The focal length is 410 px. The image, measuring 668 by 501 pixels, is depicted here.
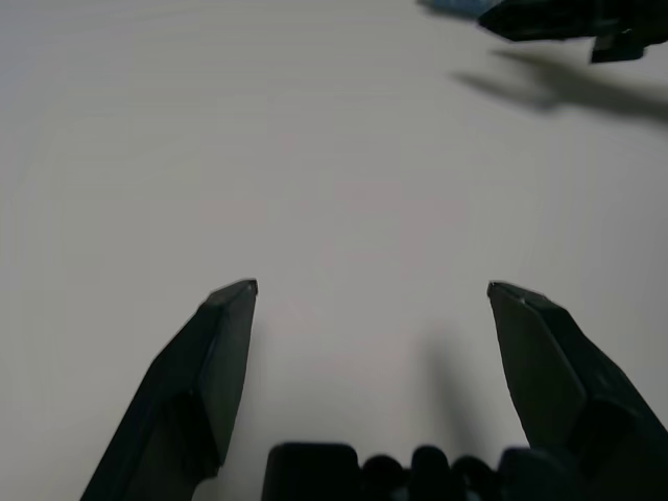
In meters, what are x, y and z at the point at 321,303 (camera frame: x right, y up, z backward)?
(-0.005, -0.022, -0.192)

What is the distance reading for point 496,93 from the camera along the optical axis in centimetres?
36.6

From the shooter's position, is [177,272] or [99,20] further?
[99,20]

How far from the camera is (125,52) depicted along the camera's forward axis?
1.248ft

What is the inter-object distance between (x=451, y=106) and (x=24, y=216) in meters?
0.308

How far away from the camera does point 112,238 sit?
0.213m

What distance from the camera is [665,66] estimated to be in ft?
1.452

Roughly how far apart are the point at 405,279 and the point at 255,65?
0.902 ft

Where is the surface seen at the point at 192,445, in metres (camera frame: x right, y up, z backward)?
(-0.029, -0.038, -0.083)

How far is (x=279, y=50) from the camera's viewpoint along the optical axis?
1.329 ft

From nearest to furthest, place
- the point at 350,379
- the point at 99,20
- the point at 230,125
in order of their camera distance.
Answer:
the point at 350,379, the point at 230,125, the point at 99,20

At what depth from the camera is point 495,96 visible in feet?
1.183

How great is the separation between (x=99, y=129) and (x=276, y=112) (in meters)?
0.125

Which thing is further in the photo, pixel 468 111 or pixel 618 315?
pixel 468 111

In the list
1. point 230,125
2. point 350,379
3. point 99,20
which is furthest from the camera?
point 99,20

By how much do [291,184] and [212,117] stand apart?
10.1cm

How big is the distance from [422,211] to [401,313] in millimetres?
77

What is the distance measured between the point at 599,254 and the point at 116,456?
24.7cm

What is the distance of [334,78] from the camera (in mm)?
364

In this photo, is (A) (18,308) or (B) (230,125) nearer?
(A) (18,308)

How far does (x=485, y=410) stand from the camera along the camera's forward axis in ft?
0.528

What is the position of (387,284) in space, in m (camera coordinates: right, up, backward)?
(0.027, -0.014, -0.203)

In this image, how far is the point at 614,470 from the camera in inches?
2.81
